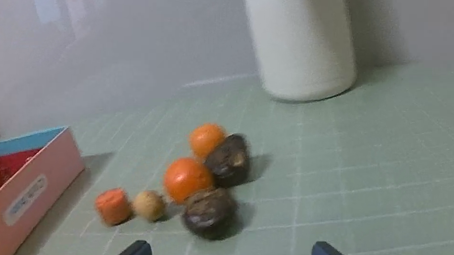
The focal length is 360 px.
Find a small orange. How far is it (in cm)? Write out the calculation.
Location: (204, 139)
Edge pixels: (192, 151), (218, 125)
Span in pixels = sqrt((218 - 192)**2 + (151 - 125)**2) = 37 px
Actual span ~ 3.5 cm
Distance from the camera = focal length * actual span / span in pixels = 360 * 3.5 / 37 = 34.1 cm
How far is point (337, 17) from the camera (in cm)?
39.2
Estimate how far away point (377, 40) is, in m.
0.492
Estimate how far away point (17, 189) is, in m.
0.300
